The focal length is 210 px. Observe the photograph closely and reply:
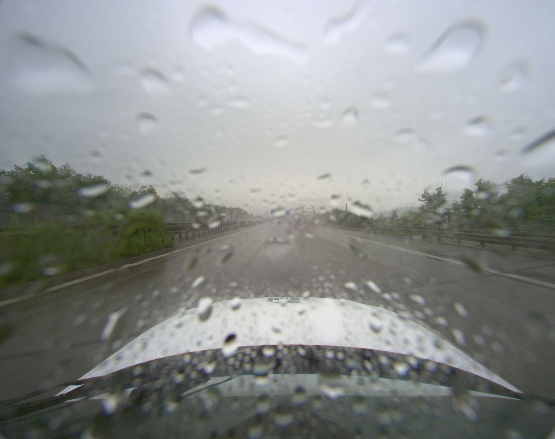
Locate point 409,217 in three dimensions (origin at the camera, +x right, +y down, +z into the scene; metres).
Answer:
(19.24, -0.06, 31.30)

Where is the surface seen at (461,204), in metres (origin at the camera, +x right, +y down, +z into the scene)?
(18.30, -1.35, 21.09)

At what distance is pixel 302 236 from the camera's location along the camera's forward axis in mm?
31574

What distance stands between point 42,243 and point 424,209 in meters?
27.2

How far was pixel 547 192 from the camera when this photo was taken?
11572 millimetres

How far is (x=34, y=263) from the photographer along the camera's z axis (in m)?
5.66

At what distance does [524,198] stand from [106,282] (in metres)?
21.6

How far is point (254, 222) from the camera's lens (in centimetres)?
6048

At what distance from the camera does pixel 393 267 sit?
6.36m

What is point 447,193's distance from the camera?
2283cm

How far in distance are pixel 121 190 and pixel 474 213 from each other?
168 ft

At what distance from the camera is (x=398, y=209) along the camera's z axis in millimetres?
36452

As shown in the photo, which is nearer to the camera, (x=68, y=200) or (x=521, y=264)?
(x=521, y=264)

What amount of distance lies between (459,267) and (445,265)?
330mm

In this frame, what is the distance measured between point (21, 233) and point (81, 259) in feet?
5.19

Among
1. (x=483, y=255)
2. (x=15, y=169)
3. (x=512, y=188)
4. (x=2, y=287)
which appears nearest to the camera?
(x=2, y=287)

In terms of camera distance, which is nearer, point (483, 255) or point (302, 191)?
point (483, 255)

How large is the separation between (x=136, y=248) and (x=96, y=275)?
3300mm

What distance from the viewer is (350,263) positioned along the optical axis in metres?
6.93

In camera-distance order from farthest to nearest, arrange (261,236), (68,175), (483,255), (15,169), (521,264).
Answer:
(261,236), (68,175), (15,169), (483,255), (521,264)

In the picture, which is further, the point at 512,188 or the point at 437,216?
the point at 437,216

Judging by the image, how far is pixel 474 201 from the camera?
19.8 metres

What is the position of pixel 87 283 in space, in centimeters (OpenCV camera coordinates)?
(-652, 214, 697)
